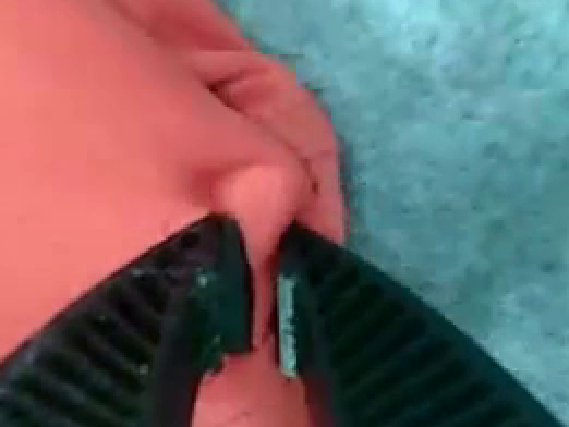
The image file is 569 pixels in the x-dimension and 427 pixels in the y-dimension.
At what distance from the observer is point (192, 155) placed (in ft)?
0.442

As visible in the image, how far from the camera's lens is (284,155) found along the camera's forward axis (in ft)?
0.433

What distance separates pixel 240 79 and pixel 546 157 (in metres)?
0.046

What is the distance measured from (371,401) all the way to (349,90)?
5.5cm

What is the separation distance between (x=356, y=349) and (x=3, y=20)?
0.064m

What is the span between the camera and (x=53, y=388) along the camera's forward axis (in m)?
0.097

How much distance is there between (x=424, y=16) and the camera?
13.2cm

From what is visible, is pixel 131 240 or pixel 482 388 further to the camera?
pixel 131 240

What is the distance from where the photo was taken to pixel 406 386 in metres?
0.098

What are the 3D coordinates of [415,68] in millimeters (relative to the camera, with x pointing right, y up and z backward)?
(18, 20, -136)

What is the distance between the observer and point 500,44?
0.133 meters

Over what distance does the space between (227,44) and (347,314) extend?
0.041 metres

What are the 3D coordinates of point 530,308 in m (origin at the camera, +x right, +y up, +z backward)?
(0.039, -0.015, -0.156)

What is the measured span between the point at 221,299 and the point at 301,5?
0.136 feet

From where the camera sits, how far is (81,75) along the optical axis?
13.1 centimetres

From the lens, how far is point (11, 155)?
0.459 feet

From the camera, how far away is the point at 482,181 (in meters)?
0.145

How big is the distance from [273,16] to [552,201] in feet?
0.163

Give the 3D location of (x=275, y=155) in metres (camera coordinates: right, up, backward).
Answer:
(-0.001, 0.008, -0.132)
